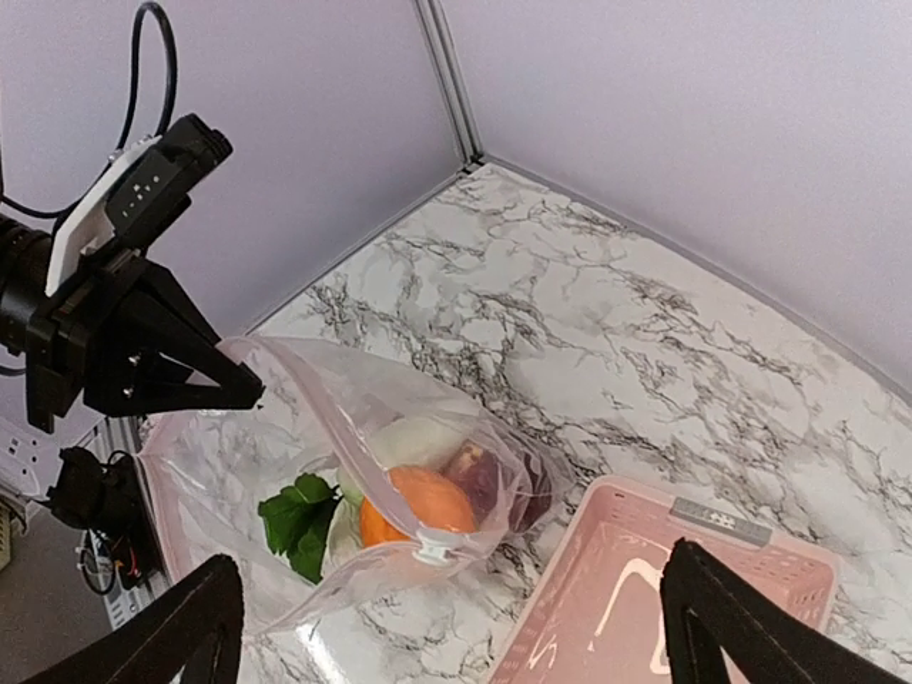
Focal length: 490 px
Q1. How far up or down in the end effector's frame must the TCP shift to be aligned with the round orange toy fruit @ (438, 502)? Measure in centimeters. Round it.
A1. Go 14 centimeters down.

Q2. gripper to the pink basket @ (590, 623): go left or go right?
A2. The pink basket @ (590, 623)? right.

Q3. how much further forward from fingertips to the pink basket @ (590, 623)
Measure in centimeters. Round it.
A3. 15 centimeters ahead.

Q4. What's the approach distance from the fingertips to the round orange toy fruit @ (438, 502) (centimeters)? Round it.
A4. 17 centimeters or so.

